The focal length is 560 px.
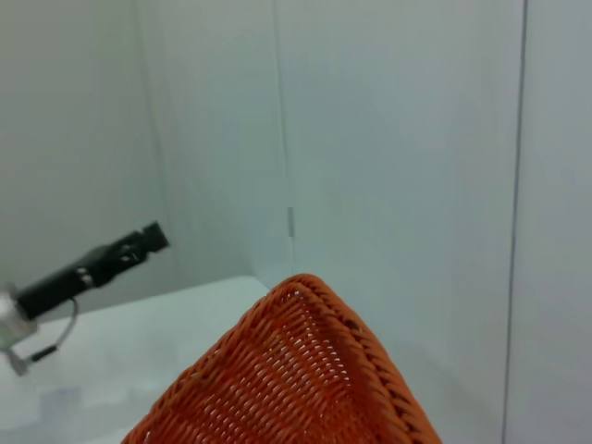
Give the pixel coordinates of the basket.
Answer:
[296, 379]

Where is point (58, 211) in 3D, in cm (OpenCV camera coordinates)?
(-52.9, -2.6, 122.6)

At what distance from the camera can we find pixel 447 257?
1.510 feet

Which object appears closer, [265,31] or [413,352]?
[413,352]

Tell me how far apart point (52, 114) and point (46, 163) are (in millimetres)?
105

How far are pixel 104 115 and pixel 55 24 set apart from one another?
194 mm

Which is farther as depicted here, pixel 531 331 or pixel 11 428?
pixel 11 428

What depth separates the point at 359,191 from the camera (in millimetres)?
566

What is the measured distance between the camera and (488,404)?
45.3 centimetres

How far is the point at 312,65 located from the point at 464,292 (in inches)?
11.66

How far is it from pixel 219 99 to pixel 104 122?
0.421 metres

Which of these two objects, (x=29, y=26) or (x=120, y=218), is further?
(x=120, y=218)

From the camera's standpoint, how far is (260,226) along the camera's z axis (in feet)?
2.811

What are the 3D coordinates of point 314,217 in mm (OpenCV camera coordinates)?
(15, -7, 676)

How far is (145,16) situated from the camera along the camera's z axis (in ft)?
3.804

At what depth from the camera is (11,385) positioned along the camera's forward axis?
0.704 meters

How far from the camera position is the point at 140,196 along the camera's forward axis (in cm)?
129.6

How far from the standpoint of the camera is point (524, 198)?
37.6cm
